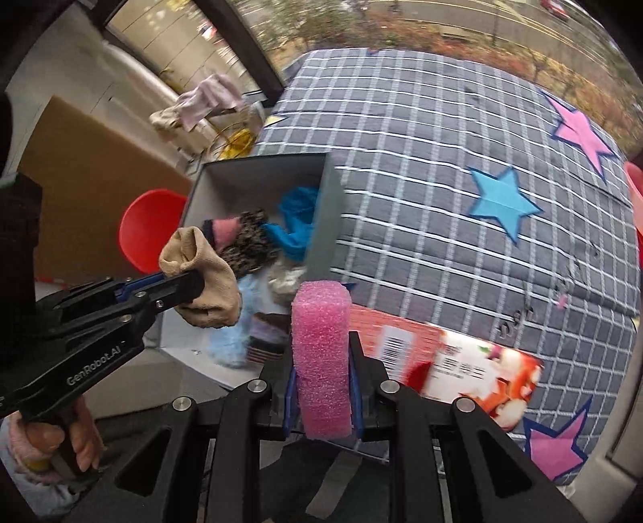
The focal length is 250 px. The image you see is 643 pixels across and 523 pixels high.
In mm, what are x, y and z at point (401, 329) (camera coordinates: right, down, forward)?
(53, 37, 160)

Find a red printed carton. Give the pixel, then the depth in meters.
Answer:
(462, 366), 0.213 meters

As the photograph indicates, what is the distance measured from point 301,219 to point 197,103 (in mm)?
732

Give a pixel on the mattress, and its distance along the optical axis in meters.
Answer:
(422,161), 0.325 meters

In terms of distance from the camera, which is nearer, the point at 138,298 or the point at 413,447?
the point at 413,447

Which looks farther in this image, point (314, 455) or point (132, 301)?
point (314, 455)

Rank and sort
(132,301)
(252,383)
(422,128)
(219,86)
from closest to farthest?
1. (252,383)
2. (132,301)
3. (422,128)
4. (219,86)

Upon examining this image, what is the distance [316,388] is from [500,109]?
522 mm

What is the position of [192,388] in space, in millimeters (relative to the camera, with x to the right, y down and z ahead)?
(-661, 569, 1030)

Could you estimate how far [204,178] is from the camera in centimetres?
32.5

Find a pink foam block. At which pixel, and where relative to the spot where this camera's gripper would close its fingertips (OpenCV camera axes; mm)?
[320,358], offset (-2, -4, -36)

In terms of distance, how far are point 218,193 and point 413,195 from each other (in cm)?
30.3

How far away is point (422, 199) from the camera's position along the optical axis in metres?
0.318

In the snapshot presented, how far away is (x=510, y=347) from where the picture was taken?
0.252 m

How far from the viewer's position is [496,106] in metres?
0.294

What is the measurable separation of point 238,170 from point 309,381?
0.325m

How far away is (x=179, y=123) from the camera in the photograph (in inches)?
25.84

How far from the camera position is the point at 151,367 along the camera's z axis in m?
0.871

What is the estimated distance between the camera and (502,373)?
197mm

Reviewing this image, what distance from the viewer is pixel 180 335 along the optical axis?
326 millimetres
